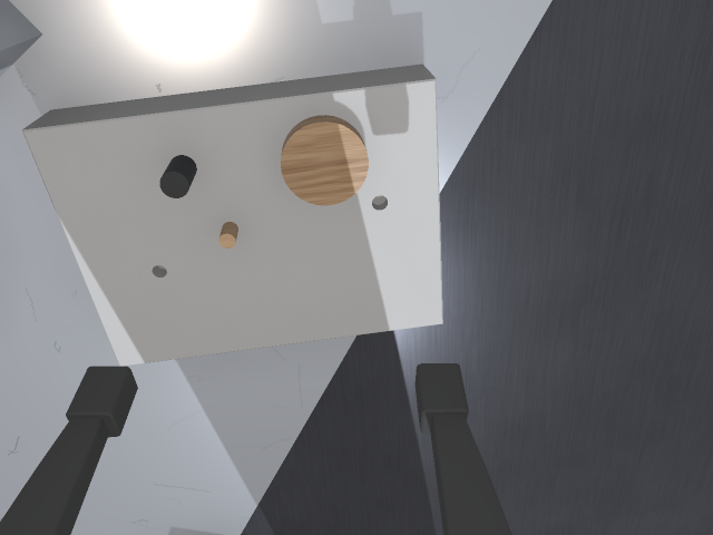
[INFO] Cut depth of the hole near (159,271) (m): 0.006
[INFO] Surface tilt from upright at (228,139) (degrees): 90
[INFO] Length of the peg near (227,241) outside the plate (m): 0.009
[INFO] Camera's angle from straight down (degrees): 31
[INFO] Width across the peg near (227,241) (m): 0.005
